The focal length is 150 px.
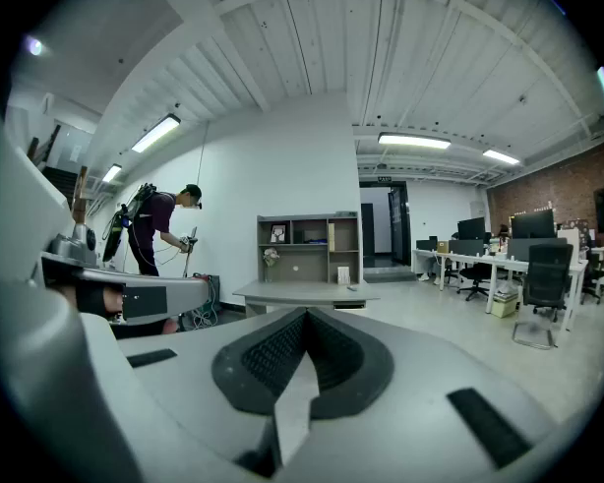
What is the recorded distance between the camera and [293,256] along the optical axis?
1.393 metres

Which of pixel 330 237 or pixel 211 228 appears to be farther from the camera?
pixel 211 228

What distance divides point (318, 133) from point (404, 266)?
3.866 m

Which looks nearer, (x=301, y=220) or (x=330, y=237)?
(x=330, y=237)

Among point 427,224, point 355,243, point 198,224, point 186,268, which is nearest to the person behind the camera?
point 355,243

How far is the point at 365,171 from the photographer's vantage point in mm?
3325

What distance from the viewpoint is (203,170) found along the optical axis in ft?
5.494

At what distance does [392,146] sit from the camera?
2.276 meters

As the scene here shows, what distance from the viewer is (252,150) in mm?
1506

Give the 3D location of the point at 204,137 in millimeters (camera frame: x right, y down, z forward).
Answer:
(-1479, -1541, 1702)

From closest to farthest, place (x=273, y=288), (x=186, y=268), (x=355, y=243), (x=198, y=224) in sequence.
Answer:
(x=273, y=288) < (x=355, y=243) < (x=186, y=268) < (x=198, y=224)

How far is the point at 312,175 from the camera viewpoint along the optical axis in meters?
1.359

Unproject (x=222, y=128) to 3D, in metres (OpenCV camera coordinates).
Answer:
(-1.125, -1.573, 1.626)

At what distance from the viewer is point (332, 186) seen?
132.2 centimetres

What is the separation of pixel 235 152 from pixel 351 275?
189.8 cm

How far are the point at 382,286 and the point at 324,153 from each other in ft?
9.667

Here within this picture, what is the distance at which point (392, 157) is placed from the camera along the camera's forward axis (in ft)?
8.262

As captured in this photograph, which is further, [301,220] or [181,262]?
[181,262]

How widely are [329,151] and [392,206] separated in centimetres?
356.9

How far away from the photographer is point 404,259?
3.586 meters

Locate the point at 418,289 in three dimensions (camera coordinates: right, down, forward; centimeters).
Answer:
(236.6, 100.9, 249.2)

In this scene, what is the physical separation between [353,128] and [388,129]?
0.576 metres

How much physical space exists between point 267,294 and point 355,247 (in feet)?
2.716
